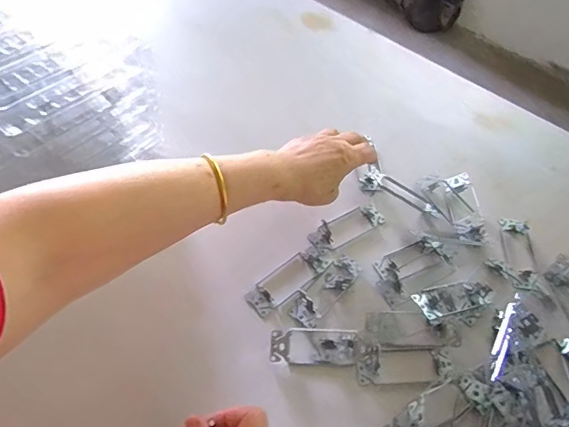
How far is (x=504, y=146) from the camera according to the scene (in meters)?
0.730

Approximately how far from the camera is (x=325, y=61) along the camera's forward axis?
0.800 meters

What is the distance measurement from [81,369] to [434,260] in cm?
41.7

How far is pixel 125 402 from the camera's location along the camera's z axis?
43.8 cm

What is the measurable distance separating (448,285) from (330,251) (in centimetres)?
14.1

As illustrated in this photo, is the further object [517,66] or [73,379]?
[517,66]

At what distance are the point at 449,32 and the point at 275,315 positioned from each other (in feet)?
7.750

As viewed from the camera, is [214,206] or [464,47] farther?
[464,47]

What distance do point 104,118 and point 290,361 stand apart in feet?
1.096

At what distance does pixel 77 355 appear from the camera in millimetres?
445

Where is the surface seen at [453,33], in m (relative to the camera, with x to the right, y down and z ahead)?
(0.908, -0.963, 2.408)

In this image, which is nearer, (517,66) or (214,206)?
(214,206)

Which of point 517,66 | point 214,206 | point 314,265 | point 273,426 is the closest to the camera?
point 214,206

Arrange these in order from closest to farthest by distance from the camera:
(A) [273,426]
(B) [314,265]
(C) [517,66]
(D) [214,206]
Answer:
(D) [214,206], (A) [273,426], (B) [314,265], (C) [517,66]

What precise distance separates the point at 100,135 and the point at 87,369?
256mm

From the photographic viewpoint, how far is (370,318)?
1.601 ft

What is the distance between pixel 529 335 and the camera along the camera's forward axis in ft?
1.574

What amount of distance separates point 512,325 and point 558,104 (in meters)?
2.060

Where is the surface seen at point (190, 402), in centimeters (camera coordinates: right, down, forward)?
(-9.2, 18.6, 44.3)

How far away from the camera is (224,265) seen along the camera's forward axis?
514 mm

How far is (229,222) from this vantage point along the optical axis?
54.1 cm

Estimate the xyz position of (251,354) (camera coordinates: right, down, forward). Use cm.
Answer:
(-3.5, 14.7, 46.7)

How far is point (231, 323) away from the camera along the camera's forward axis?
484 millimetres
